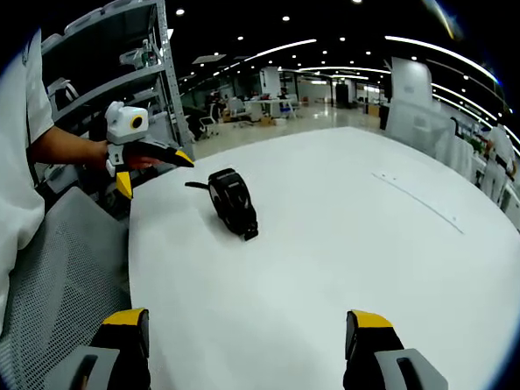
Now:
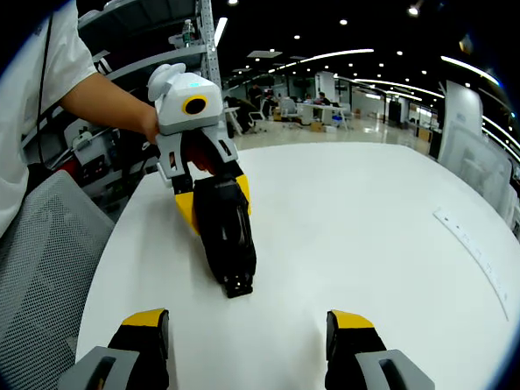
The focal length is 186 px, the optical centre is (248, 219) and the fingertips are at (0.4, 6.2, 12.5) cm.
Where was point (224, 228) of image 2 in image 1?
[231, 199]
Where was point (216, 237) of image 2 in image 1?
[228, 206]
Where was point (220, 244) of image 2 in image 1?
[231, 211]
